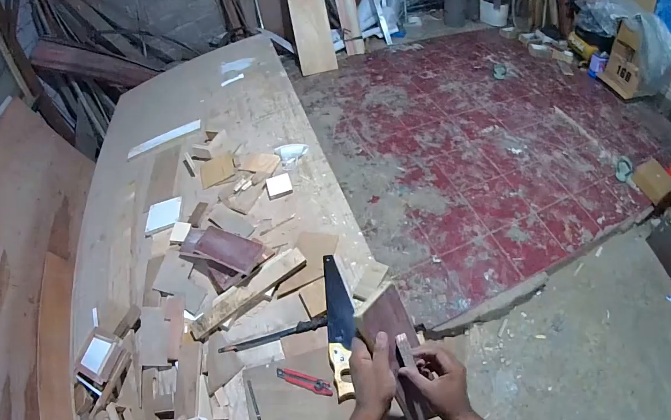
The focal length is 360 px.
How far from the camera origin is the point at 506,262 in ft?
5.033

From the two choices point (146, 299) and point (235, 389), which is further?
point (146, 299)

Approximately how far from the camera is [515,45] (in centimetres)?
281.2

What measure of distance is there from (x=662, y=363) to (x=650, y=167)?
1.348m

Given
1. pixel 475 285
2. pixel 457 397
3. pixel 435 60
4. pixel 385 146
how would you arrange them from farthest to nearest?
pixel 435 60, pixel 385 146, pixel 475 285, pixel 457 397

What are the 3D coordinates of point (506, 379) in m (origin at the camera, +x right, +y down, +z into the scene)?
(0.751, 0.746, 1.319)

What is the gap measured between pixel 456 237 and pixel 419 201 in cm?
31.0

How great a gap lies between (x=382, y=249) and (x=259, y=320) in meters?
0.913

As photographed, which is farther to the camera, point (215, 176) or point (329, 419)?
point (215, 176)

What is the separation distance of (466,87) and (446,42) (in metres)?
0.869

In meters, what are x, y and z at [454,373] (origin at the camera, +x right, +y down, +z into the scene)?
(0.175, 0.243, 0.466)

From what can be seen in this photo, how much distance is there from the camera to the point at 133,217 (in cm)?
125.7

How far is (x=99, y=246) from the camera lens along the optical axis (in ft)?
3.921

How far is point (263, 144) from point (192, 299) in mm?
684

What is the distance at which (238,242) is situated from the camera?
39.34 inches

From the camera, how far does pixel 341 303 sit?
90.4cm

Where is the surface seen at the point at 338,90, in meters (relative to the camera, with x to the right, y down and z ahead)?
(0.007, -0.938, 2.697)

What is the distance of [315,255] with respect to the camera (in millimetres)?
1030

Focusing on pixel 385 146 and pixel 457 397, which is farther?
pixel 385 146

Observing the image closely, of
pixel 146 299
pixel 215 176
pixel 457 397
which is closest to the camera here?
pixel 457 397

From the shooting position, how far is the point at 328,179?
121.9cm

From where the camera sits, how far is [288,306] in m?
0.940

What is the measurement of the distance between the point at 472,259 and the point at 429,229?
0.270 m
